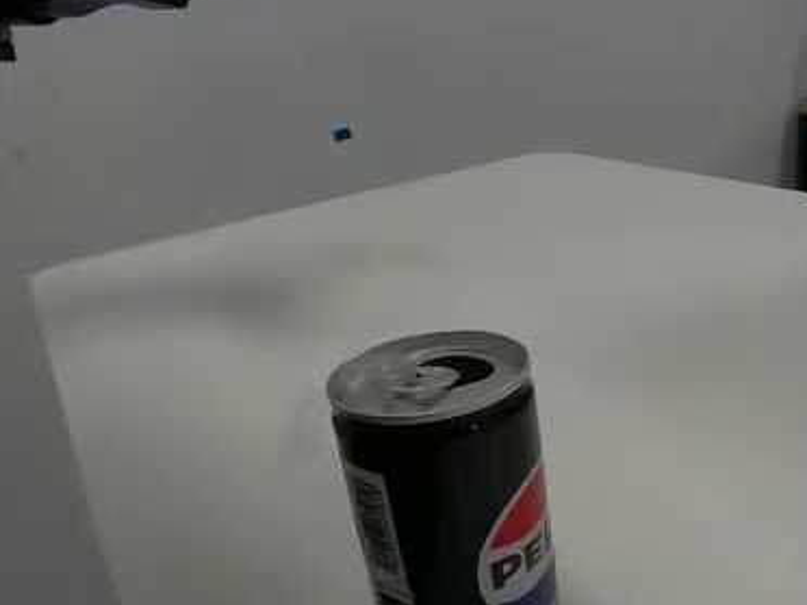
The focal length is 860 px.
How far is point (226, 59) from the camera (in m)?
1.276
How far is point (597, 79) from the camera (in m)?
1.613
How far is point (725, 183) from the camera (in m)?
0.790
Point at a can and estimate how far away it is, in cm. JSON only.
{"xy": [445, 482], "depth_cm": 20.1}
